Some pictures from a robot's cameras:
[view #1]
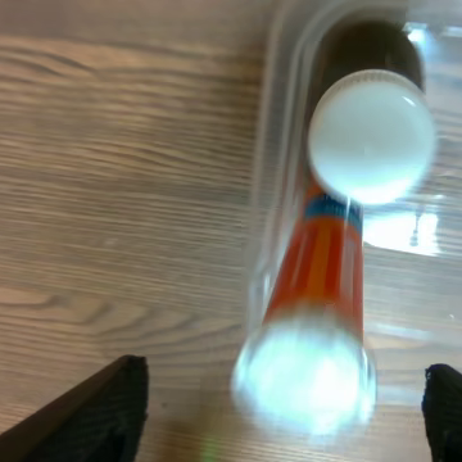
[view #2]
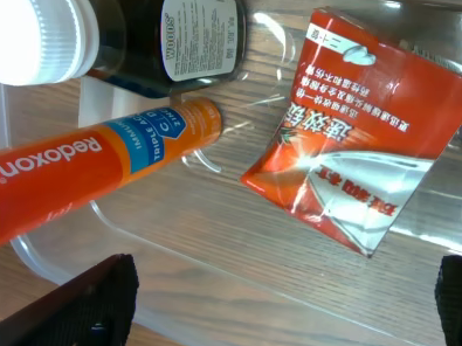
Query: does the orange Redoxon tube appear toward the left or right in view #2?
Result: left
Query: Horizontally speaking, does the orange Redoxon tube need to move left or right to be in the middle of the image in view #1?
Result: left
